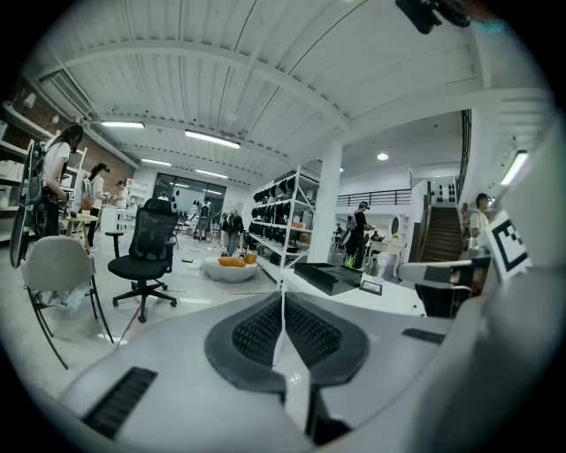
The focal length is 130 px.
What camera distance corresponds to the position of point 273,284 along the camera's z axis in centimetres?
225.6

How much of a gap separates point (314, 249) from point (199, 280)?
1.893 metres

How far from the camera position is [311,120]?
1.964 metres

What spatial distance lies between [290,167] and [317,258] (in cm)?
275.0

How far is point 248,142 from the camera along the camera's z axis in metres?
2.912

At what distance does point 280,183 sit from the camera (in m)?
2.274

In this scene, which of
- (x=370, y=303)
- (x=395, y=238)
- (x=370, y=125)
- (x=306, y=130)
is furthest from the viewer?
(x=395, y=238)

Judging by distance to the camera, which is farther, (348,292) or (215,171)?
(215,171)

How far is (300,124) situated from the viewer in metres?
2.118

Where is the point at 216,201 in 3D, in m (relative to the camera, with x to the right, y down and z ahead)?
(-2.749, -1.125, 5.319)

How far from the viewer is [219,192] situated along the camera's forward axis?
17.393 feet

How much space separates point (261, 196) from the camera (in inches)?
127.41

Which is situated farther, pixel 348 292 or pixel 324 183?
pixel 324 183

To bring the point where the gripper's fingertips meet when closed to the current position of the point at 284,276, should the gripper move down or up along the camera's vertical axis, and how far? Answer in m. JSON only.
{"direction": "down", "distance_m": 0.210}

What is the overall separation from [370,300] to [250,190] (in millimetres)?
5904

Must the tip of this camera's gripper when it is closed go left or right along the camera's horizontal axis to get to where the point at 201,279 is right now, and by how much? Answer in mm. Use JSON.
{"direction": "left", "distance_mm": 1268}

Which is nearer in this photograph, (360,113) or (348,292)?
(348,292)

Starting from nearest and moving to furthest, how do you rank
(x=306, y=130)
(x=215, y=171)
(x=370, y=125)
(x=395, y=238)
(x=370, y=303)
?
(x=370, y=303) < (x=370, y=125) < (x=306, y=130) < (x=395, y=238) < (x=215, y=171)

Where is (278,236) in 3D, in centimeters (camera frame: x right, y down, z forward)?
(-4.1, 15.0, 216.7)

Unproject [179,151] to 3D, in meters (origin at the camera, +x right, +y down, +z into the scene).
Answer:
(-3.376, -2.529, 3.447)

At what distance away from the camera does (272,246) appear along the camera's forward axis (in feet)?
7.838

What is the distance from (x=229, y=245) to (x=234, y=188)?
362.5cm

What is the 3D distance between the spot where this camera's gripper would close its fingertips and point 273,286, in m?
2.304

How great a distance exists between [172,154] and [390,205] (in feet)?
31.663

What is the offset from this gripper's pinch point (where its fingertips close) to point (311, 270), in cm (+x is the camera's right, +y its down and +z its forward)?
(13.6, 14.5, 48.3)

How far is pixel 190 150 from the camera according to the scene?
11.273 ft

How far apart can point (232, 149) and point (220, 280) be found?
3.381m
